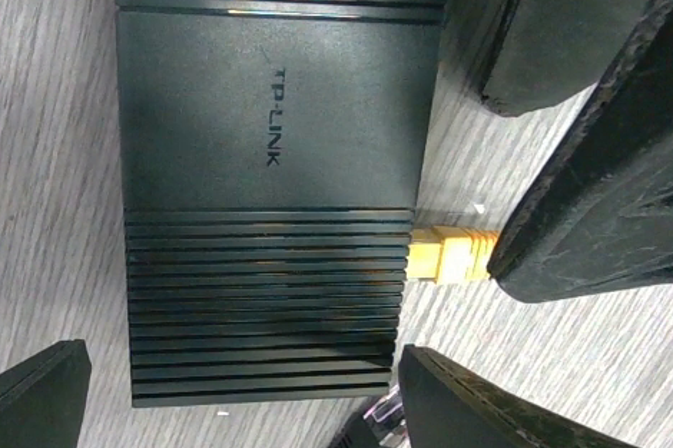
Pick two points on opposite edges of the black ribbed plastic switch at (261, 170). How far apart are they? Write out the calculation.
Real size ≈ 6.4 cm
Edges: (122, 170), (421, 170)
Apparent size = 421 − 122 = 299 px
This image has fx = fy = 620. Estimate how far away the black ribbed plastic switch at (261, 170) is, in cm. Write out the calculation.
Distance = focal length × real size / apparent size = 620 × 6.4 / 299 = 13.3 cm
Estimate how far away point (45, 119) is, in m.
0.144
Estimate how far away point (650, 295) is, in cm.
19.3
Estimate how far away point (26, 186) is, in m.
0.150
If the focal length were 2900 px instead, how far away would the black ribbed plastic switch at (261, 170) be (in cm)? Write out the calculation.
Distance = focal length × real size / apparent size = 2900 × 6.4 / 299 = 62.1 cm
